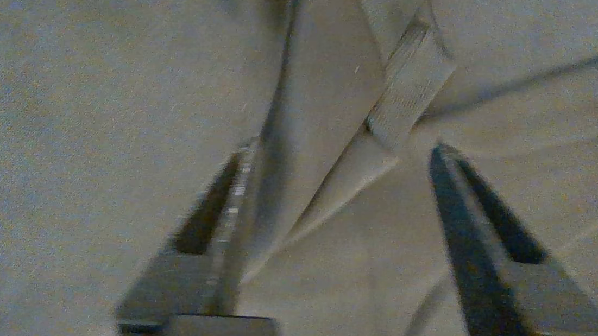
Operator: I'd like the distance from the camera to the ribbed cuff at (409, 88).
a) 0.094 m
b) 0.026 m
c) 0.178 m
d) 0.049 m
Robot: c) 0.178 m
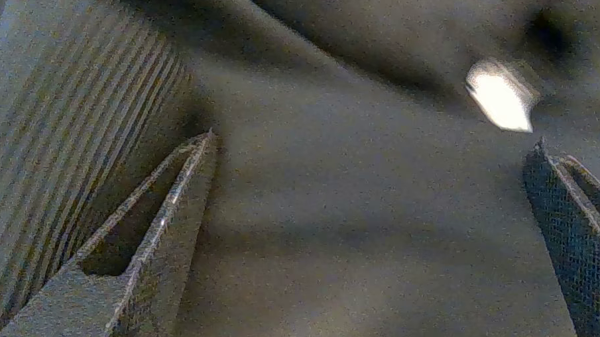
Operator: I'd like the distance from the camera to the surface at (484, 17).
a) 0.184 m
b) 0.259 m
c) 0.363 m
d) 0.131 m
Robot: d) 0.131 m
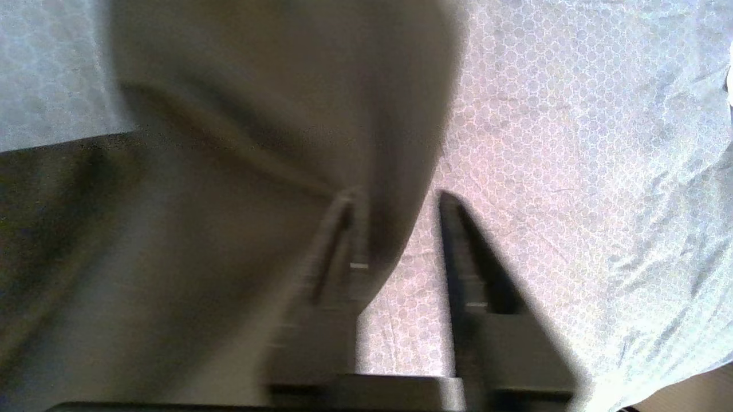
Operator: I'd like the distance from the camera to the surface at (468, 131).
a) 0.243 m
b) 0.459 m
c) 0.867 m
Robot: a) 0.243 m
